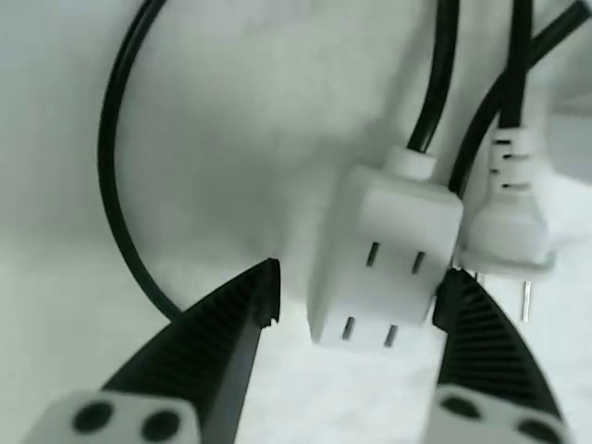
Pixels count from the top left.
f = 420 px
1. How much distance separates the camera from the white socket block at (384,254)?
4.7 inches
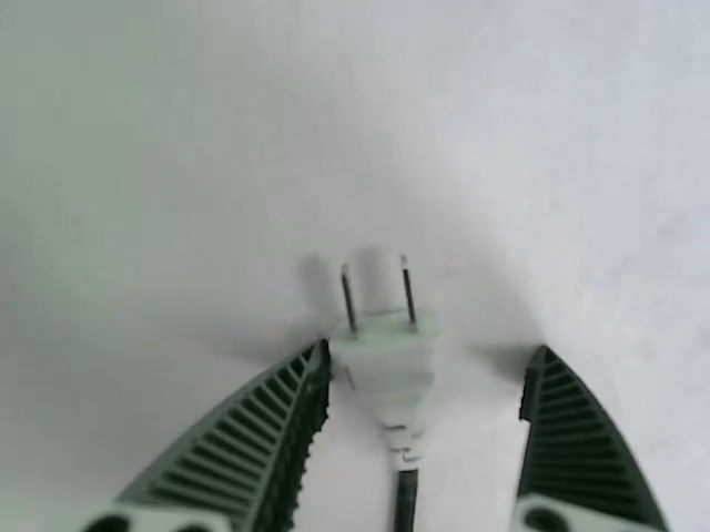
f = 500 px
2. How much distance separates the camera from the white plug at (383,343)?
5.1 inches
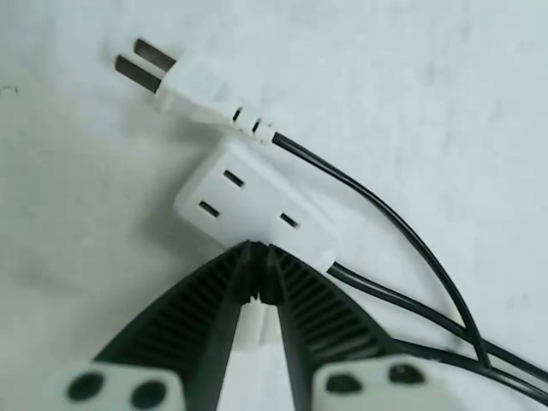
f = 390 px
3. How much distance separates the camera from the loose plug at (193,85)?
4.7 inches
